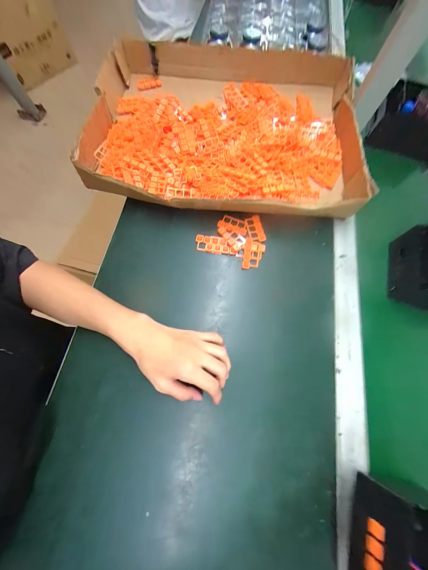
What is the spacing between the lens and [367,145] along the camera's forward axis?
1.600 feet

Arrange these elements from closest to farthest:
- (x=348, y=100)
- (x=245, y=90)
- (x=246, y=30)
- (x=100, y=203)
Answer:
(x=348, y=100)
(x=245, y=90)
(x=246, y=30)
(x=100, y=203)

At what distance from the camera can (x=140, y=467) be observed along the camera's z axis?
40.6cm

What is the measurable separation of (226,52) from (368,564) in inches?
32.15

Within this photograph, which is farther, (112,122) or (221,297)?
(112,122)

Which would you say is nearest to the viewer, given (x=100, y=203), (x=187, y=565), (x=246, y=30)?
(x=187, y=565)

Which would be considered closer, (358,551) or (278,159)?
(358,551)

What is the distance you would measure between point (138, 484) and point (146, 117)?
0.73 meters

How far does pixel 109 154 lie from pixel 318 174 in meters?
0.41

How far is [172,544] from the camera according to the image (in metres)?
0.34

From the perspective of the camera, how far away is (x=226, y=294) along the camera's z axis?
0.34m

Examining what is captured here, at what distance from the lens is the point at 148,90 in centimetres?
45.5

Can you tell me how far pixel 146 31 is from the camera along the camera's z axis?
2.562 ft

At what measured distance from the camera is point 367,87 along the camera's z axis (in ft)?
1.24

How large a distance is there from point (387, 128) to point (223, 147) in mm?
377

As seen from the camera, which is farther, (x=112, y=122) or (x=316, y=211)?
(x=112, y=122)

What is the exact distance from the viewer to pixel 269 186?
38.9 centimetres

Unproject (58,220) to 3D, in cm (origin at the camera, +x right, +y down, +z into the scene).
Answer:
(-136.9, -56.8, 180.8)

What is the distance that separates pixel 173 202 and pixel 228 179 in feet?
0.39

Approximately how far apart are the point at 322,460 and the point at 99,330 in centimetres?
35.8

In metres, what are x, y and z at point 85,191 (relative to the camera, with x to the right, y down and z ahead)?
(-1.094, -0.798, 1.747)

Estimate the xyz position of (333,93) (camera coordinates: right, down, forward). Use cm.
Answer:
(29.2, -46.5, 49.9)

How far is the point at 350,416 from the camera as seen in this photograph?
291mm
